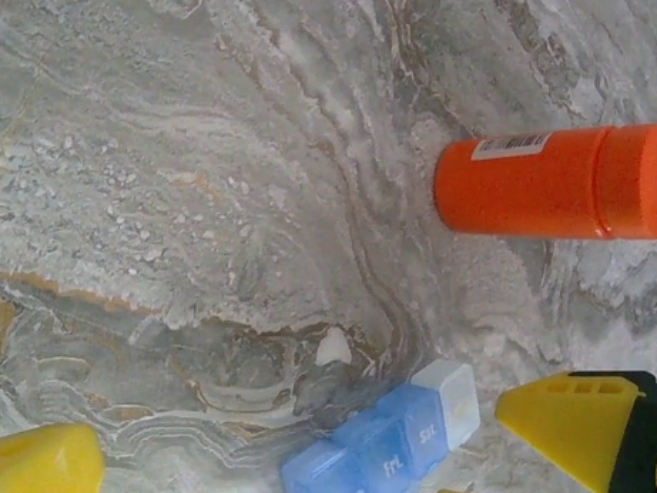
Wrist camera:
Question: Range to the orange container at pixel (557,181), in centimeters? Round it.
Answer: Around 24 cm.

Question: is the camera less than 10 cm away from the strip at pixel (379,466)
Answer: nope

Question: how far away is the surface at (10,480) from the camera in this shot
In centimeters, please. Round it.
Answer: 7 cm.

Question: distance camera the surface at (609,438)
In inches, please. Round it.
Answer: The depth is 9 in.

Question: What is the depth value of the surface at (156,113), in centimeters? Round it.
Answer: Estimated at 20 cm.

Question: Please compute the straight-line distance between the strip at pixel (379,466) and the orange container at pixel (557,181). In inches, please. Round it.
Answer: Roughly 6 in in a straight line.

